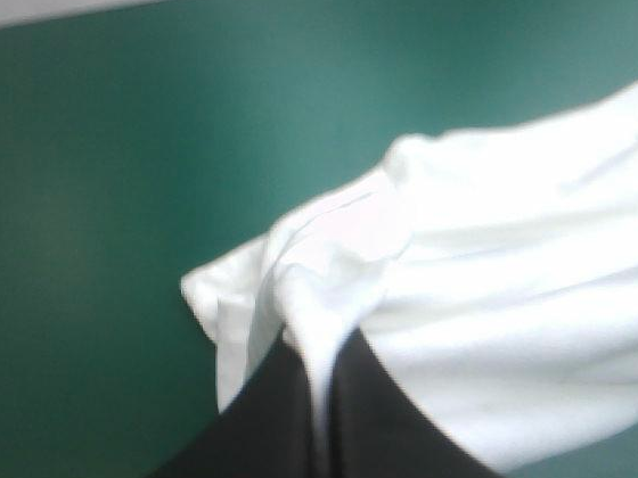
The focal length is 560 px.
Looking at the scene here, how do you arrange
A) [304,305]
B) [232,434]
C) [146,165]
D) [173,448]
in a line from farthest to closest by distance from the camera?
[146,165] > [173,448] > [304,305] > [232,434]

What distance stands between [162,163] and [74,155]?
0.197 ft

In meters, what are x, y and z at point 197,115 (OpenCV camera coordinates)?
(-0.083, -0.084, 0.380)

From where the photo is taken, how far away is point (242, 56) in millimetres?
400

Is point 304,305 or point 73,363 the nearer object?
point 304,305

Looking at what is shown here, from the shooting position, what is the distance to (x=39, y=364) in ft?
1.03

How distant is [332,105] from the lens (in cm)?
37.7

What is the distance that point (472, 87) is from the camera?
1.234 feet

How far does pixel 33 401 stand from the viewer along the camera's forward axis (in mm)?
307

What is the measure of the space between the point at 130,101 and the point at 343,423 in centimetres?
35.9

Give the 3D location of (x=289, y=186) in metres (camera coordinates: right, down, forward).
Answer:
(-0.018, -0.033, 0.352)

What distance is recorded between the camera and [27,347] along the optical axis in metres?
0.32

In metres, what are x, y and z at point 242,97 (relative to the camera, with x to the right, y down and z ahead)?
(-0.053, -0.098, 0.384)

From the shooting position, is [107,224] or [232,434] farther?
[107,224]

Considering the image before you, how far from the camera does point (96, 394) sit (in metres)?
0.31

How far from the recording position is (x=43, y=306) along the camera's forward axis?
32.8 centimetres

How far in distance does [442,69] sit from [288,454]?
0.36 metres

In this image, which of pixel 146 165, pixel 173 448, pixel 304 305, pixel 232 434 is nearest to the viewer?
pixel 232 434

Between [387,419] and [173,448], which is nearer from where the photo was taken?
[387,419]

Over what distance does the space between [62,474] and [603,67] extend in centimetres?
40.3

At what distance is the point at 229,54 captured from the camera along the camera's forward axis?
1.317 feet

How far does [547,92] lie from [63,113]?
1.077ft

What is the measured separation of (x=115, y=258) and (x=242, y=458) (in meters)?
0.29
